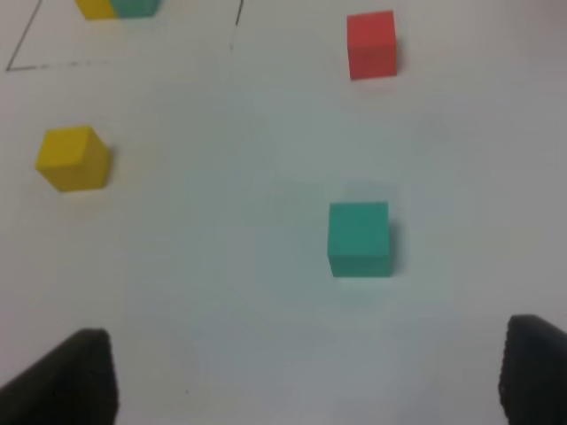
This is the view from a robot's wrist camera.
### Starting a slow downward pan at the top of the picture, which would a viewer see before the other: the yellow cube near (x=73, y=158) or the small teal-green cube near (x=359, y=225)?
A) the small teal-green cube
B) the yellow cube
B

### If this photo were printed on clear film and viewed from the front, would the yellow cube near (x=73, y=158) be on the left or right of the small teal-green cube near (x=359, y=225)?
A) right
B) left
B

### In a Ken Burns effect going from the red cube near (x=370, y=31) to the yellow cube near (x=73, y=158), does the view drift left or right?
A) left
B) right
A

